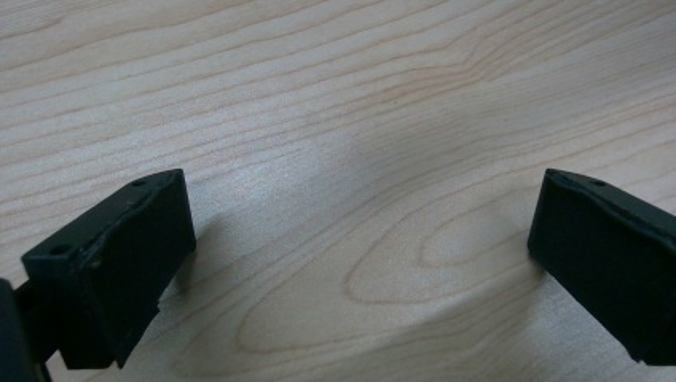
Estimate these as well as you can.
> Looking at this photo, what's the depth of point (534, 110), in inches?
4.7 in
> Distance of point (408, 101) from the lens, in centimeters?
12.0 cm
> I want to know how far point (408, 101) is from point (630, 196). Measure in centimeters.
6.9 cm
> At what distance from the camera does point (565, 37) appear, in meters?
0.134 m
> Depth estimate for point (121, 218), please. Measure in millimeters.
63 mm
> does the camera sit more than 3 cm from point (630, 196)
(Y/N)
Y
